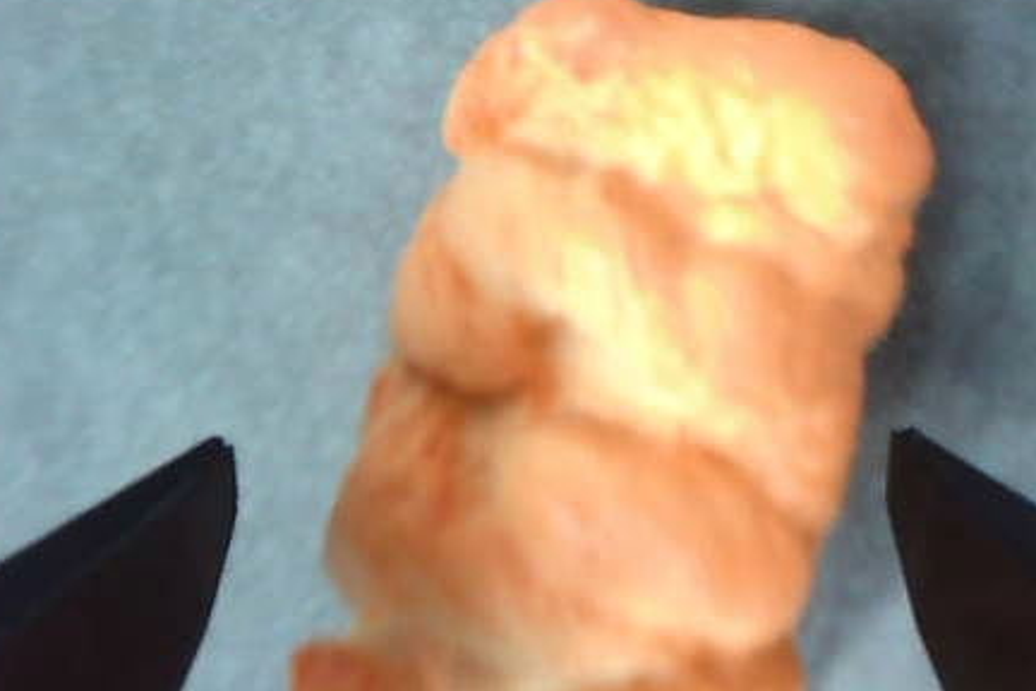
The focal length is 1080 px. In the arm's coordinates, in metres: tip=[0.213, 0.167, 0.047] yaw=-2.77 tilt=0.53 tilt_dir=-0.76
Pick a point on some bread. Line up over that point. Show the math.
Bread: at (636, 358)
Spot straight below the gripper: (569, 470)
Error right in the picture: about 0.010 m
Error up in the picture: about 0.013 m
Picture right, in the arm's axes = (cos(yaw), sin(yaw)) = (cos(-2.77), sin(-2.77)) = (-0.932, -0.363)
Picture up, in the arm's axes = (-sin(yaw), cos(yaw)) = (0.363, -0.932)
Move = error right * picture right + error up * picture up = 0.010 * (-0.932, -0.363) + 0.013 * (0.363, -0.932) = (-0.005, -0.016) m
Goal = tip + move = (0.213, 0.167) + (-0.005, -0.016) = (0.208, 0.151) m
Length of the move = sqrt((-0.005)^2 + (-0.016)^2) = 0.017 m
Lined up before moving (within 0.02 m)? 0.017 < 0.02, so yes
